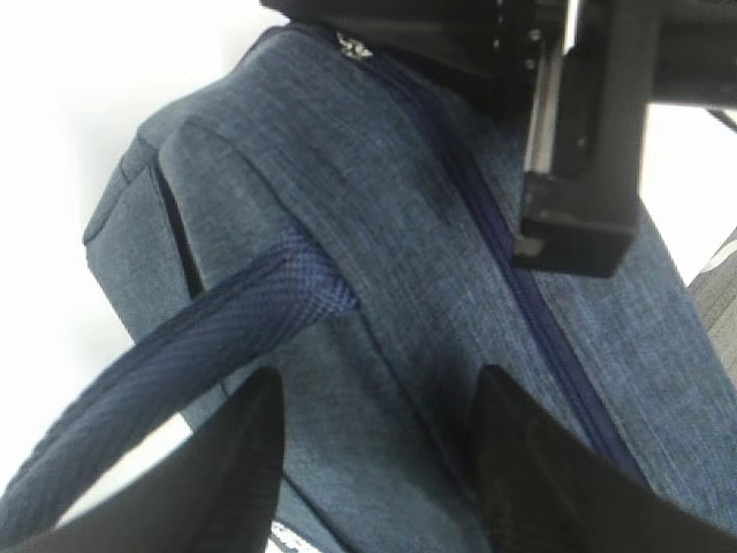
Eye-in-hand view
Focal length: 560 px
Does the extended centerline of the gripper come within 3 centimetres of the zipper slider located at (354, 48)? No
What's the forward offset of the zipper slider located at (354, 48) from the fingertips along the tool axis in cm? Digits only. 4.0
